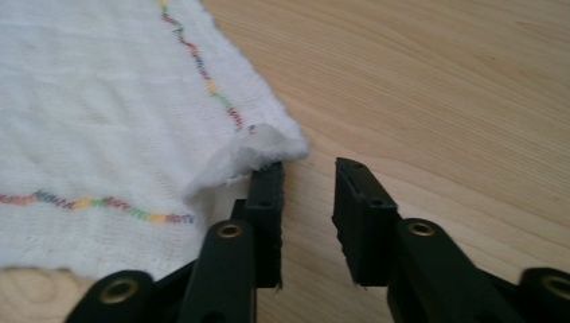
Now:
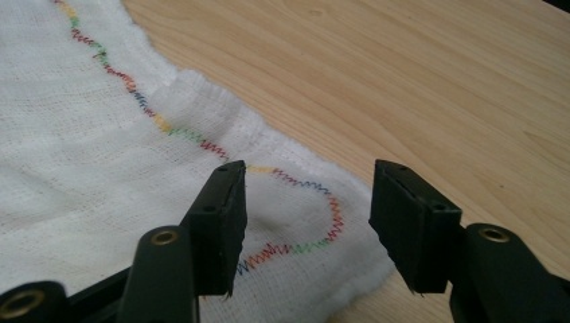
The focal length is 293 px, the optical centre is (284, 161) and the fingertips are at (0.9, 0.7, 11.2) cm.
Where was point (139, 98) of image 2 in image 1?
[198, 61]
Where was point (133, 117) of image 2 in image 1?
[192, 74]
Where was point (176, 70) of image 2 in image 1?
[229, 44]
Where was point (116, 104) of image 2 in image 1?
[182, 63]
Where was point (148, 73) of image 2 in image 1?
[208, 44]
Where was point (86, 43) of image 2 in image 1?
[171, 23]
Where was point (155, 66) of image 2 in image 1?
[214, 40]
